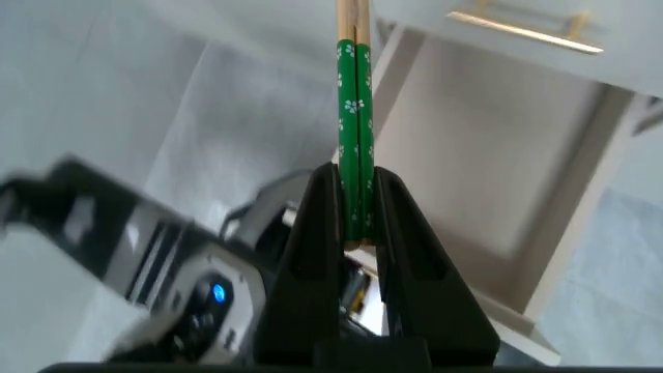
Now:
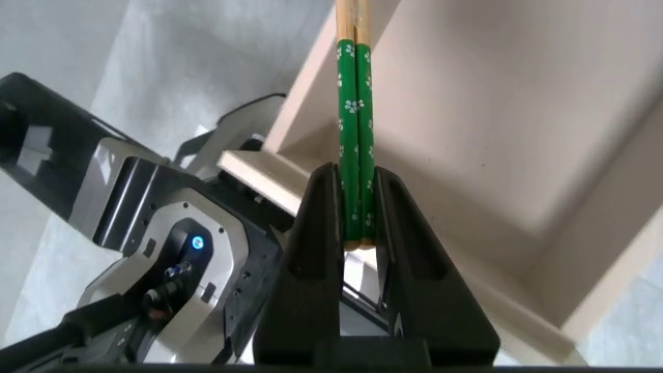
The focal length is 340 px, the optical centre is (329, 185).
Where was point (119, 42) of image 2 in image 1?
[169, 136]
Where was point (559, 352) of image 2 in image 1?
[525, 326]
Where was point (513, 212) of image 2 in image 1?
[492, 242]
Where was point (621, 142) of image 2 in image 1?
[557, 185]
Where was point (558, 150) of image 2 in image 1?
[517, 194]
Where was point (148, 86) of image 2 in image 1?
[192, 169]
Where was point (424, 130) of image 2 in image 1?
[420, 187]
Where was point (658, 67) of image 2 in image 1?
[571, 135]
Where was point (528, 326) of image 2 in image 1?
[503, 312]
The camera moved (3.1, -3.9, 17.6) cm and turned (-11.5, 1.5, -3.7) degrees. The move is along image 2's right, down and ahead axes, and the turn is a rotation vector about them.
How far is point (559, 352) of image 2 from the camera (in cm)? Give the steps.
In image 1: (525, 326)
Lens distortion: small
Without the rotation = (525, 326) rotated by (11.5, -1.5, 3.7) degrees = (495, 261)
Parallax in y = 261 − 352 = -91 px
Pixels from centre = 261 − 185 = 76 px
Depth = (focal length × move down − pixels from centre × move ahead) / parallax = (340 × (-3.9) − 76 × 17.6) / (-91) = (-1326 − 1337.6) / (-91) = -2663.6 / (-91) = 29.3 cm
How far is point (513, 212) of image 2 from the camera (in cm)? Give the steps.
In image 1: (492, 242)
Lens distortion: small
Without the rotation = (492, 242) rotated by (11.5, -1.5, 3.7) degrees = (477, 183)
Parallax in x = 477 − 513 = -36 px
Pixels from centre = 477 − 329 = 148 px
Depth = (focal length × move right − pixels from centre × move ahead) / parallax = (340 × 3.1 − 148 × 17.6) / (-36) = (1054 − 2604.8) / (-36) = -1550.8 / (-36) = 43.1 cm
